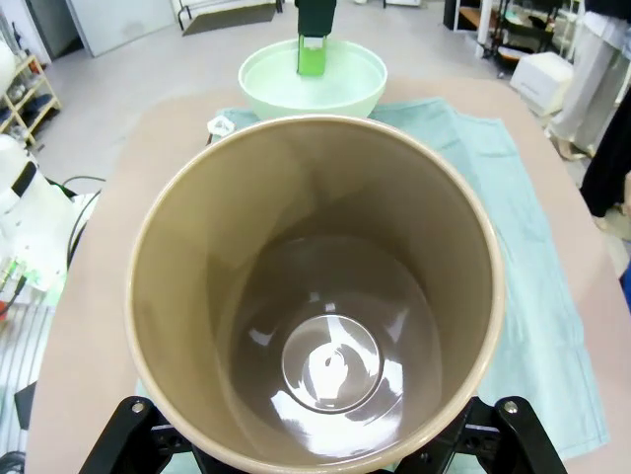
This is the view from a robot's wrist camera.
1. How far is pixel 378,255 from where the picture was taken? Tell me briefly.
Looks like 15.9 centimetres.
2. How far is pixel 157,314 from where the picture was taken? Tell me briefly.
Looks like 10.5 centimetres.
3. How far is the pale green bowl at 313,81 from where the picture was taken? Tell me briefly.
Looks like 29.6 centimetres.
